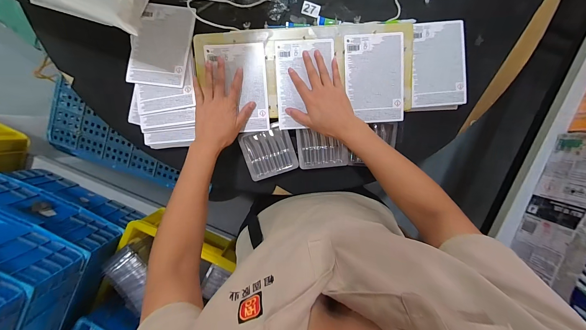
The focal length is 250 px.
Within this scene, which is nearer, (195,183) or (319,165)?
(195,183)

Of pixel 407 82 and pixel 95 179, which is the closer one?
pixel 407 82

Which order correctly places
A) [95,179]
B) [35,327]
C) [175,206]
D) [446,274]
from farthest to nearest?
[95,179], [35,327], [175,206], [446,274]

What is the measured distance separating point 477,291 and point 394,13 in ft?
1.70

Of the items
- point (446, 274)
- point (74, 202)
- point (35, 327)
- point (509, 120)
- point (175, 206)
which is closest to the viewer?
point (446, 274)

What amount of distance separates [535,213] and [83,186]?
119.8cm

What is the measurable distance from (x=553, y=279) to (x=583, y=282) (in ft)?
0.45

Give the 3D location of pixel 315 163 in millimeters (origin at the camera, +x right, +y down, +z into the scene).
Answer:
(48, -2, 542)

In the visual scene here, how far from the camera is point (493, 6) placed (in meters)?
0.52

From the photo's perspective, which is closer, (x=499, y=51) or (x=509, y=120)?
(x=499, y=51)

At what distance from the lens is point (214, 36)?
0.49m

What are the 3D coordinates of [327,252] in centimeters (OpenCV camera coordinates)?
(4.0, 10.4, 30.0)

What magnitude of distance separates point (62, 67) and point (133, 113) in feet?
0.57

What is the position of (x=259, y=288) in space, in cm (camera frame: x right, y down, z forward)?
(-3.8, 13.9, 28.5)

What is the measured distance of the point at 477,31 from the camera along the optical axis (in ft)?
1.72

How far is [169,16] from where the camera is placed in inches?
20.15

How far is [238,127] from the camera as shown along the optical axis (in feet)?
1.62

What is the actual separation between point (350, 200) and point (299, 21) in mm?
384

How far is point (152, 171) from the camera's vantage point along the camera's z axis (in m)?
0.90

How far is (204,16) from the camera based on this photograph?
0.52 meters

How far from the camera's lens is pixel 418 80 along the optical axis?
534mm

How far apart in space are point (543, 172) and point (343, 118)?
0.48 meters

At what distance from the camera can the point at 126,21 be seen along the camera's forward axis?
1.259 feet
